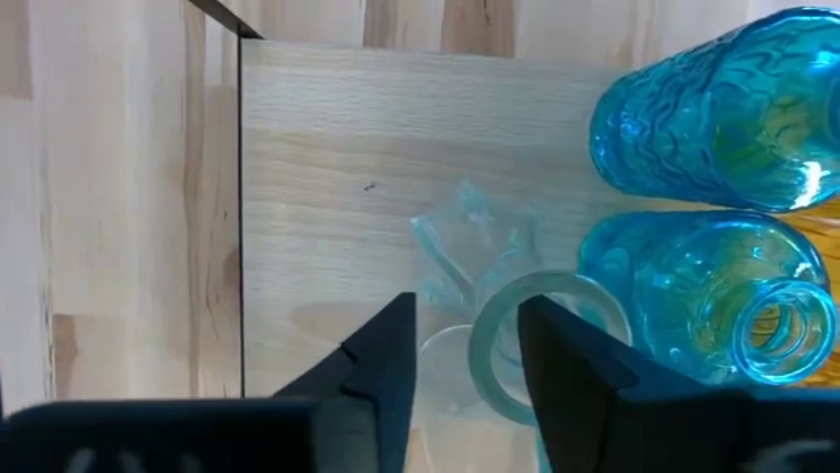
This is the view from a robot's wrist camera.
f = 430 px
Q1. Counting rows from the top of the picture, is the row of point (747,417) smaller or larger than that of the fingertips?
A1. The row number is larger for point (747,417).

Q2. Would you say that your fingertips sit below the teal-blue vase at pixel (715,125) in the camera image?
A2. Yes.

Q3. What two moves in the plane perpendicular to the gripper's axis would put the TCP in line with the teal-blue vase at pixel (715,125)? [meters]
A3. You'd move 0.078m to the right and 0.042m up.

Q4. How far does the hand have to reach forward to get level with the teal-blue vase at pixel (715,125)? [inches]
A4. The teal-blue vase at pixel (715,125) is 1.5in ahead.

